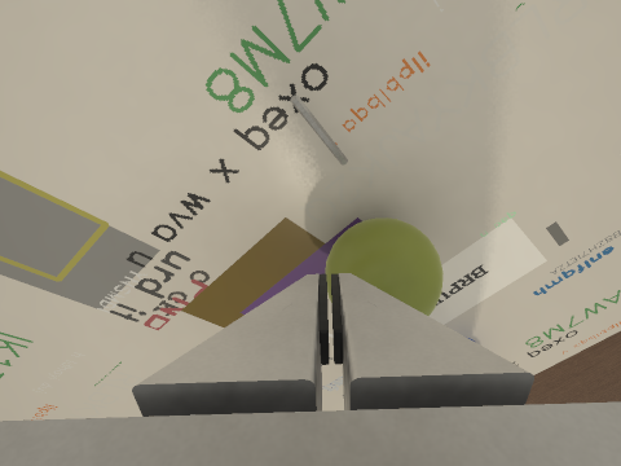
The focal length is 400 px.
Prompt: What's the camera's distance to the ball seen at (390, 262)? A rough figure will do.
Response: approximately 20 centimetres

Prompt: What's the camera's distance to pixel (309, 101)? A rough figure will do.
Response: approximately 19 centimetres

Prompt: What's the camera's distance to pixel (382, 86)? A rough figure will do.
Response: approximately 19 centimetres

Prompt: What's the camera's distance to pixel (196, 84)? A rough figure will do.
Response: approximately 18 centimetres

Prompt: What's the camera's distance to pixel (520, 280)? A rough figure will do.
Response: approximately 31 centimetres

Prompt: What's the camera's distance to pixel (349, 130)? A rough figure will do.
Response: approximately 20 centimetres

